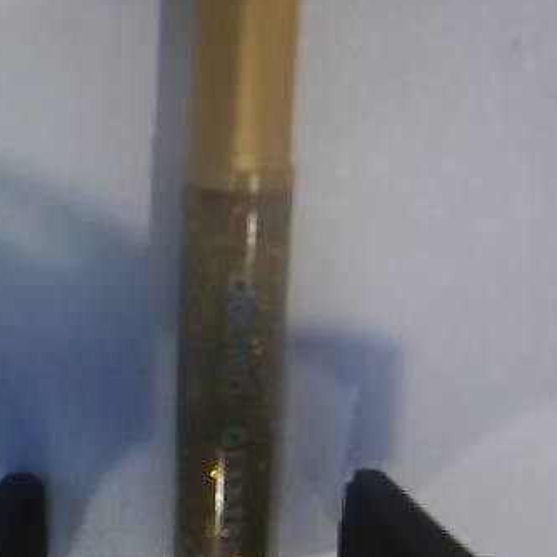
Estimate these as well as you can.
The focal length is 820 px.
Q1. Determine whether the gold glitter glue pen at (239,175) is within 1 inch of the end-effector fingertips. Return a boolean.
A1. False

